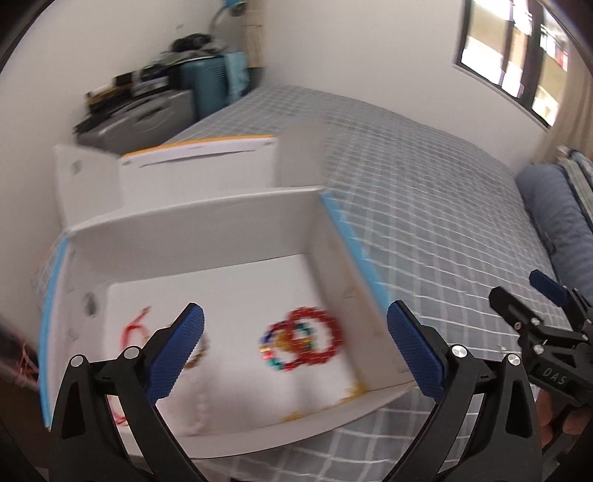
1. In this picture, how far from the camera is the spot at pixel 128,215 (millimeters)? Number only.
200
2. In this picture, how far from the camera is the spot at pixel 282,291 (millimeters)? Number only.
304
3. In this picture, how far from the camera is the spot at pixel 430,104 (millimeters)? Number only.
832
